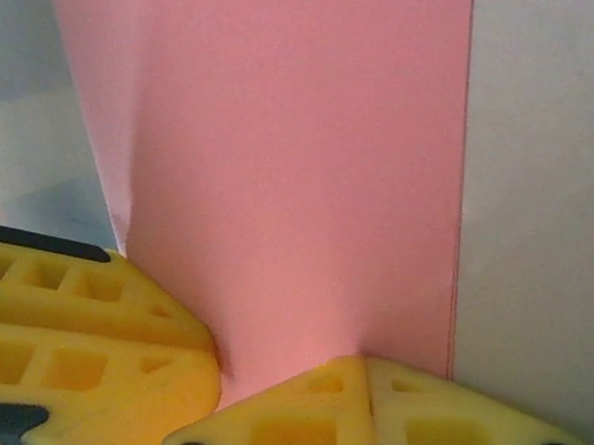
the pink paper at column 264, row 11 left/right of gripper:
Left
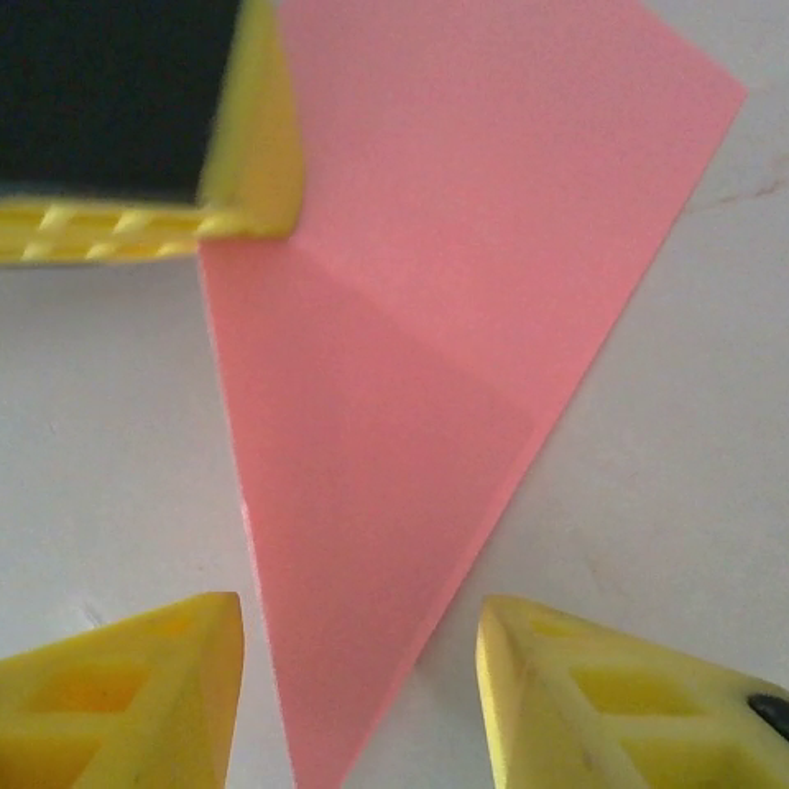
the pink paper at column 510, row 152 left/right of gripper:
Right
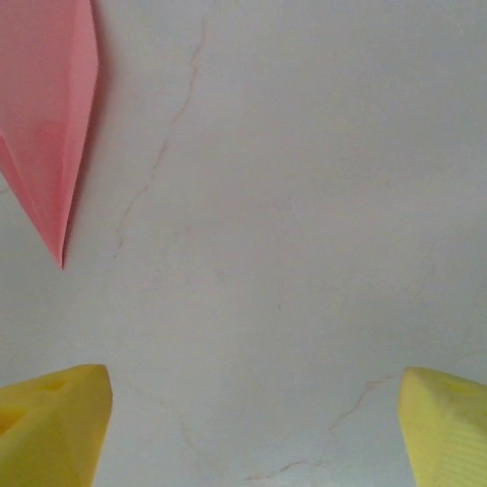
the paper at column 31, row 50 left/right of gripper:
Left
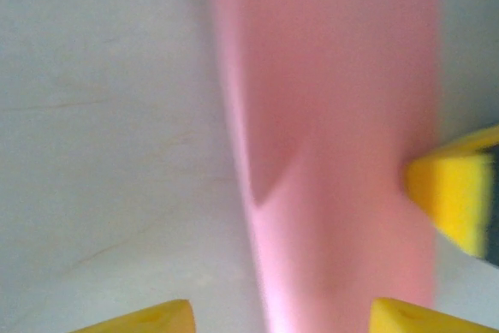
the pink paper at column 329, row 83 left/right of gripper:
Right
